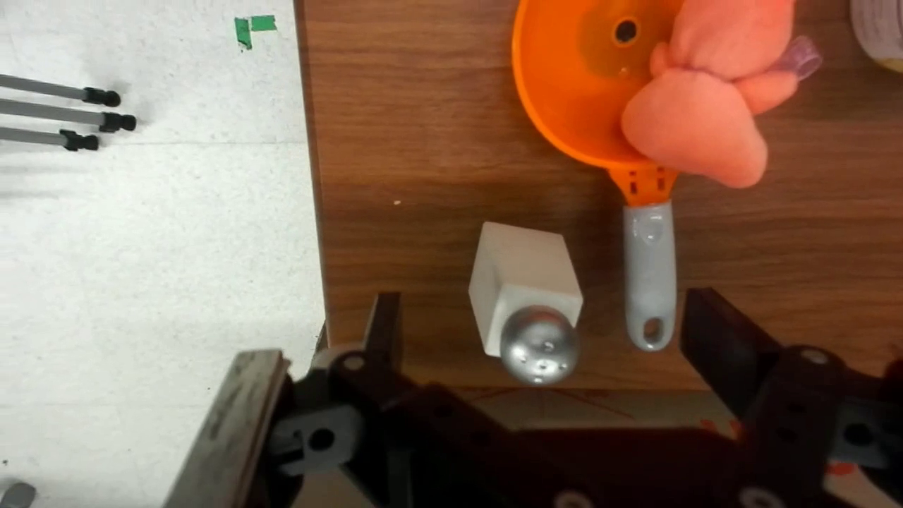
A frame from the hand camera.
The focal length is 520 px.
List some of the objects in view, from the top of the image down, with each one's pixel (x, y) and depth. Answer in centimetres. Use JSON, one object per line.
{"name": "green tape", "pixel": [260, 22], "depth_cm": 87.8}
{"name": "green tape", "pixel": [242, 25], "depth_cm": 88.1}
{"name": "orange plush toy", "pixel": [725, 63], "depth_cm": 16.1}
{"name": "orange toy pan", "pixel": [578, 65], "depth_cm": 19.8}
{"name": "gray tripod leg", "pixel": [110, 99], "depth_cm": 90.4}
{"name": "gray tripod leg", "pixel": [106, 122], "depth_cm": 88.5}
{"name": "gray tripod leg", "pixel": [72, 141], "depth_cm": 89.3}
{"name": "white salt shaker", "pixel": [525, 294], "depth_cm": 17.5}

